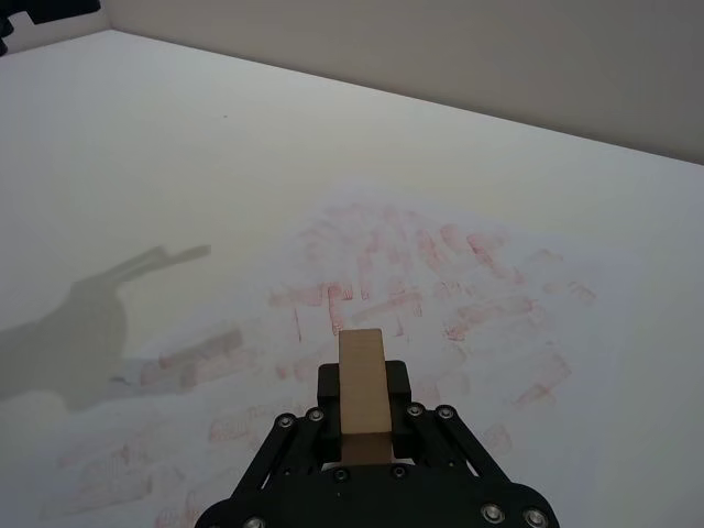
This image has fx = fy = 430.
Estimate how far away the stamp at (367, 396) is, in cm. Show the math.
Real size: about 1.8 cm
Edges: (339, 397), (389, 396)
Size in pixels = sqrt((389 - 339)^2 + (397 - 396)^2) = 50 px
Depth = focal length * real size / size in pixels = 430 * 1.8 / 50 = 15.5 cm
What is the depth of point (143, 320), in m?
0.24
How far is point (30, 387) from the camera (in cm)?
20.8
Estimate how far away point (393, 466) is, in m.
0.11
